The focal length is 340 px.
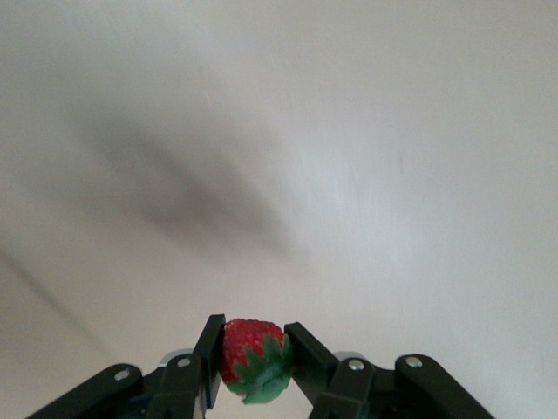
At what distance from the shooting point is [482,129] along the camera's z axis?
253 millimetres

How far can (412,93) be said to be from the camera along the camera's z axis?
245 mm

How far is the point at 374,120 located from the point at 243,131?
9.6 centimetres

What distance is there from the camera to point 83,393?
0.10m

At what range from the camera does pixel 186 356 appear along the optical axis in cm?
12.3

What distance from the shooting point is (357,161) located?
252 millimetres

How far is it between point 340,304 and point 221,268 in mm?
99

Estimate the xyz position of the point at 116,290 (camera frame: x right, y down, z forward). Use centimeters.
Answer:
(-12.6, 6.1, 25.6)

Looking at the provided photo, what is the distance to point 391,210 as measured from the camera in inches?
10.22

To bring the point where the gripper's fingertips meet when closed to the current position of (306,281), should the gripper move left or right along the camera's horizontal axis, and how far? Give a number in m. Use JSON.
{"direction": "right", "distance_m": 0.031}

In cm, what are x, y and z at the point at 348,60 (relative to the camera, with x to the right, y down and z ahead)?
(4.8, -10.7, 23.9)

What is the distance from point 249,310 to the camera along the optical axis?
266 millimetres

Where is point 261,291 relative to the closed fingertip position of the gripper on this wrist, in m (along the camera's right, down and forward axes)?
(-0.005, 0.004, 0.100)

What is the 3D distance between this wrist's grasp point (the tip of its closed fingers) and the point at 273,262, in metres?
0.10

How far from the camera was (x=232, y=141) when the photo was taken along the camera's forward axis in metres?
0.24

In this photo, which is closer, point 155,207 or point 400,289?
point 155,207

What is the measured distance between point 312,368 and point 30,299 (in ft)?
0.80

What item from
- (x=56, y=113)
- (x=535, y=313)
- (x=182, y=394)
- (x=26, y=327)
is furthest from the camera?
(x=535, y=313)

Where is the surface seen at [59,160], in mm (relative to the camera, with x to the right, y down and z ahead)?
(-157, -36, 237)

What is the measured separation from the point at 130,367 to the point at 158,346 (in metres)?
0.17

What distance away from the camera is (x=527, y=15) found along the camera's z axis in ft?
0.79

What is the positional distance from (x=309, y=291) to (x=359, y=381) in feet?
0.54

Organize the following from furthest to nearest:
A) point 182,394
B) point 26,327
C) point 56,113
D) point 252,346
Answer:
1. point 26,327
2. point 56,113
3. point 252,346
4. point 182,394

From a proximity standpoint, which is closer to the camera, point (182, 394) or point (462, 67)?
point (182, 394)

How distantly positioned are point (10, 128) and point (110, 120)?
0.224ft

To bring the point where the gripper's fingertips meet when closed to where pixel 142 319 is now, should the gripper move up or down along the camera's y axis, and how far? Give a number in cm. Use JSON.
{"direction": "down", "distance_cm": 2.5}

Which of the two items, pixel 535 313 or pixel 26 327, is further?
pixel 535 313
